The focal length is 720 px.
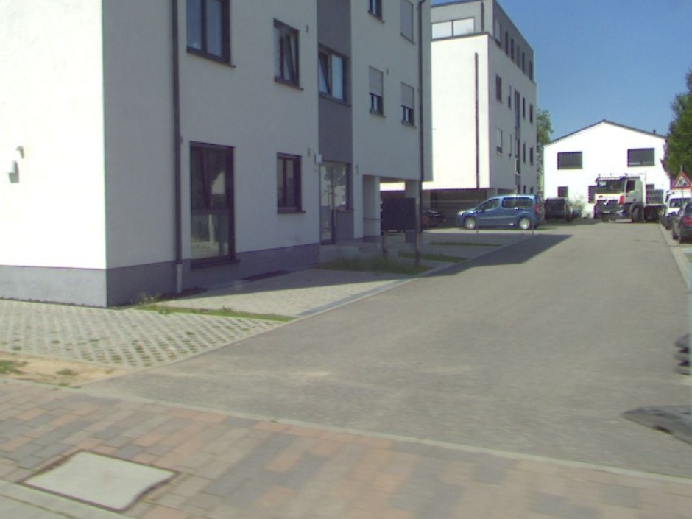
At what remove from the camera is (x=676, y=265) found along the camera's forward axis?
19.4 metres

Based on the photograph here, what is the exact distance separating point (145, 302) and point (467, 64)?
3190 cm

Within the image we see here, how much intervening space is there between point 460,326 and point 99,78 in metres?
6.14

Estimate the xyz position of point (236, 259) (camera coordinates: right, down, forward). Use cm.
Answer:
(-219, 0, 1433)

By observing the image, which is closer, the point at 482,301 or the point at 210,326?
the point at 210,326

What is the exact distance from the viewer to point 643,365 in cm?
755

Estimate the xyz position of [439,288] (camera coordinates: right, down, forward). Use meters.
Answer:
(1.61, 0.50, 13.54)

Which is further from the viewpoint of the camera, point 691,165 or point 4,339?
point 691,165

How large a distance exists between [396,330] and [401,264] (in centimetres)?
749

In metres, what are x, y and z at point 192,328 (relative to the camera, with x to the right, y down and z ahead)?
(-1.89, 0.83, 8.78)

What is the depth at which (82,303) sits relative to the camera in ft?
35.0

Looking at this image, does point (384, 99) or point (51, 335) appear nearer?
point (51, 335)

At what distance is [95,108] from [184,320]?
3508 millimetres

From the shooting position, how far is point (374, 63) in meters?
21.9

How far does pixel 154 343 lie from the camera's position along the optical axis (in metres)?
7.87

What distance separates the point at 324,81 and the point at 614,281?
9.61 m

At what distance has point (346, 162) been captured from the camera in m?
19.8

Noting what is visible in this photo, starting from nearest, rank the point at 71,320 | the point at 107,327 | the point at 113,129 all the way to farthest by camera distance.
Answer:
the point at 107,327 → the point at 71,320 → the point at 113,129

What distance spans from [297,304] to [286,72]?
23.3ft

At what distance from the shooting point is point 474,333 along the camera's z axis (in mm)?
9167

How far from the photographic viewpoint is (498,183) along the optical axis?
41.8 meters

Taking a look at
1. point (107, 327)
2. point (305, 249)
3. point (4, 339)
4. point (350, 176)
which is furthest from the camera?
point (350, 176)

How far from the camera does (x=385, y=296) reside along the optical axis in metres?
12.4
